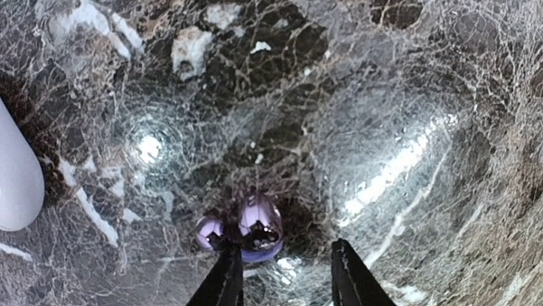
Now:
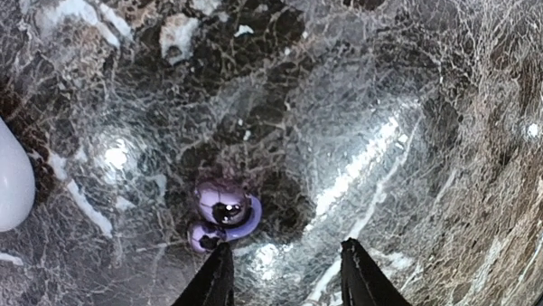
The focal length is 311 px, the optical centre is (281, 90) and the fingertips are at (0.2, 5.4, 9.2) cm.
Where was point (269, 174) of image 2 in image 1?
[280, 200]
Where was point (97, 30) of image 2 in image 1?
[108, 40]
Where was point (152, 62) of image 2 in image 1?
[163, 77]
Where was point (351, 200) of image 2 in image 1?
[366, 231]
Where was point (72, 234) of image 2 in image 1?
[79, 239]
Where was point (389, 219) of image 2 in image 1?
[406, 252]
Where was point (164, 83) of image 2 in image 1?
[175, 99]
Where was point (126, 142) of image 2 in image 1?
[134, 156]
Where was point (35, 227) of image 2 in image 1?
[45, 228]
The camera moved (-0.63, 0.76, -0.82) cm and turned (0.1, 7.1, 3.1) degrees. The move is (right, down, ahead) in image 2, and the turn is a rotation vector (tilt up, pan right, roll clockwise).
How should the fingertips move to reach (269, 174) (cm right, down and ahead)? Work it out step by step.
Same point in image 1: (280, 200)
Lens distortion: too large to triangulate
Estimated depth ≈ 10.8 cm
Right of the camera = (x − centre x) × depth / focal length = (269 − 281) × 10.8 / 311 = -0.4 cm
Down from the camera = (y − centre y) × depth / focal length = (174 − 90) × 10.8 / 311 = 2.9 cm
From the fingertips = (right, down, depth) − fingertips = (-0.4, 2.9, 10.8) − (0.2, 5.4, 9.2) = (-0.6, -2.5, 1.6) cm
If I closed now, would that point be between the fingertips? no
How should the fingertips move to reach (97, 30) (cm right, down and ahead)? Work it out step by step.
Same point in image 1: (108, 40)
Lens distortion: too large to triangulate
Estimated depth ≈ 9.3 cm
Right of the camera ≈ -6.4 cm
Down from the camera ≈ -2.1 cm
From the fingertips = (right, down, depth) − fingertips = (-6.4, -2.1, 9.3) − (0.2, 5.4, 9.2) = (-6.6, -7.5, 0.1) cm
If I closed now, would that point be between the fingertips? no
